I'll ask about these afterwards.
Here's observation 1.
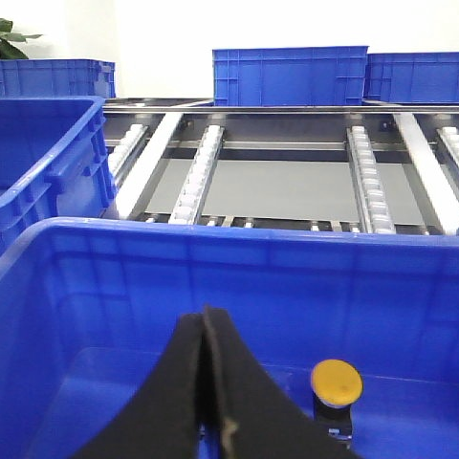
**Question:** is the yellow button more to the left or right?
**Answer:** Right

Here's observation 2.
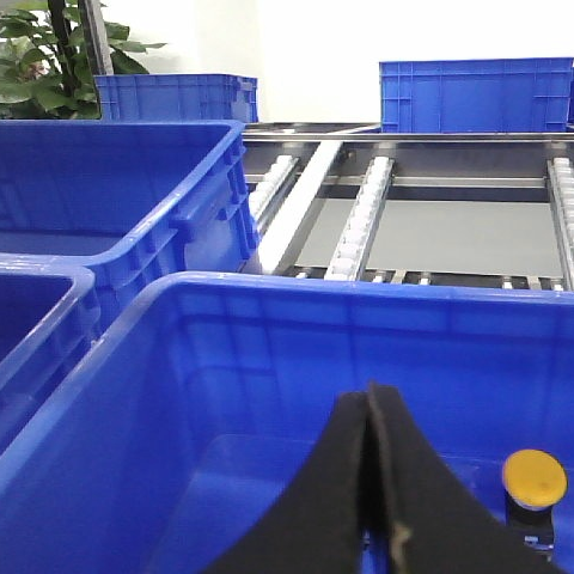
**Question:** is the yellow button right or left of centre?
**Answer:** Right

